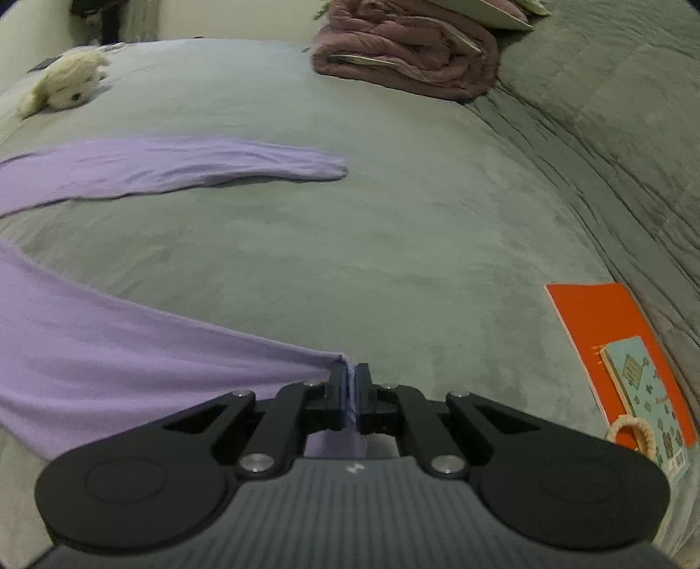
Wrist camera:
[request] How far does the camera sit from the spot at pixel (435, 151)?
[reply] The depth is 17.4 inches.
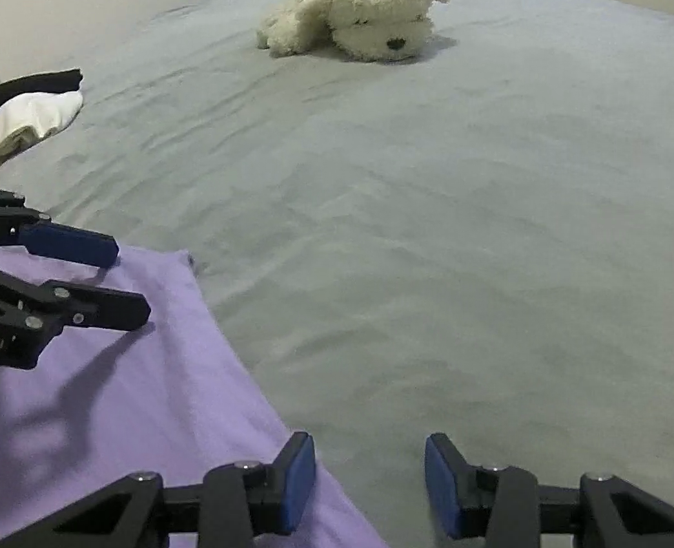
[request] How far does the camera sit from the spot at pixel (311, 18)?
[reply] The depth is 20.8 inches.
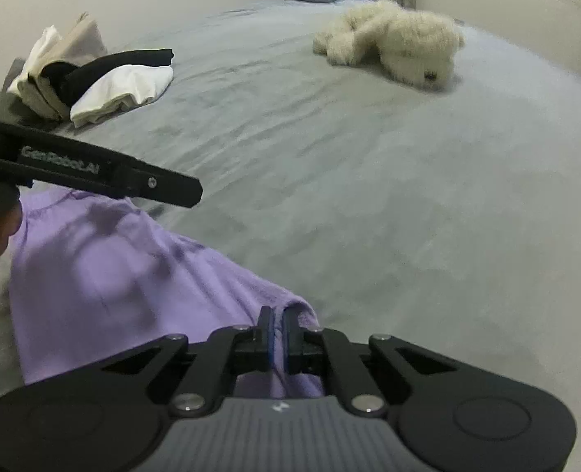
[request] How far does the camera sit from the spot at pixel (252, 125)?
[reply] The depth is 11.9 inches.
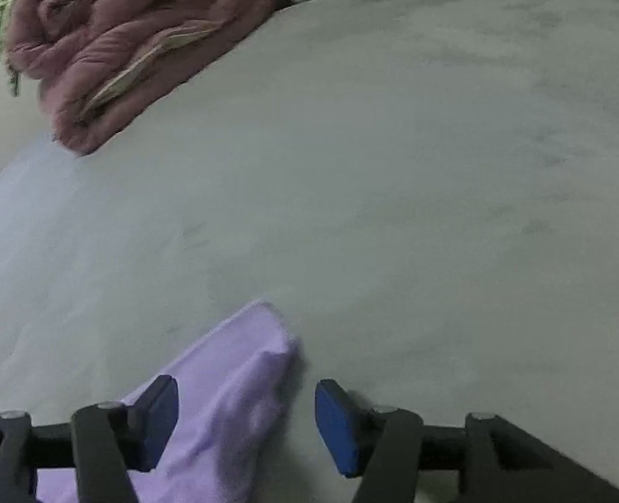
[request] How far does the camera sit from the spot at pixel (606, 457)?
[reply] The depth is 3.9 inches.
